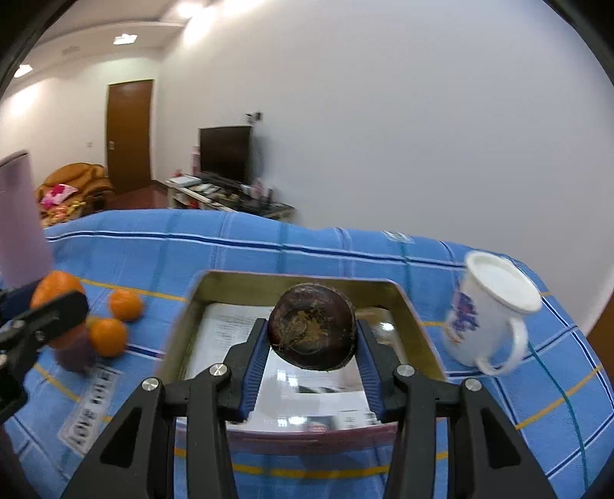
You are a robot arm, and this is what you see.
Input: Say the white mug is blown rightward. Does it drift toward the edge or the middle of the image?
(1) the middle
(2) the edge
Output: 2
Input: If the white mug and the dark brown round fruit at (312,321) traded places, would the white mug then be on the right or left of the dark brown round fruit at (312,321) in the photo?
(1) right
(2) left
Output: 2
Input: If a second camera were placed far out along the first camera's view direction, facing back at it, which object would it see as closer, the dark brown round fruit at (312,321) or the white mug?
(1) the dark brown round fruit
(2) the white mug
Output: 2
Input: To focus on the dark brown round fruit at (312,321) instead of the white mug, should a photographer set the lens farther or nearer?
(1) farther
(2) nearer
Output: 2
